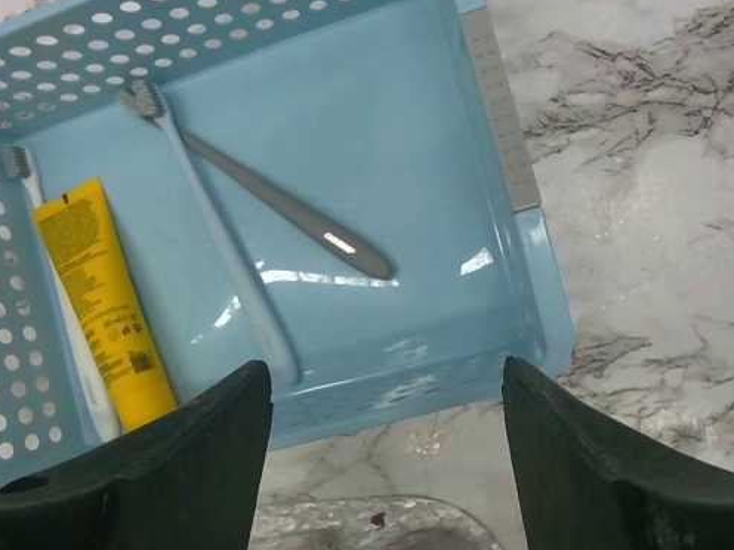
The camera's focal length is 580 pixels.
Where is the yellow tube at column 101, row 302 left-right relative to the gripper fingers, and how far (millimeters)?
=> 160 millimeters left
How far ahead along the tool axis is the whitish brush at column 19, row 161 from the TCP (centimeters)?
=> 19.6 centimeters
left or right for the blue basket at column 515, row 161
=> right
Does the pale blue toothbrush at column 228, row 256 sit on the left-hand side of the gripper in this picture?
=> yes
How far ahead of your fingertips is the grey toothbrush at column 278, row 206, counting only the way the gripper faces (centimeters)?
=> 15.6 centimeters
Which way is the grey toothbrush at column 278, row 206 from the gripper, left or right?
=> left
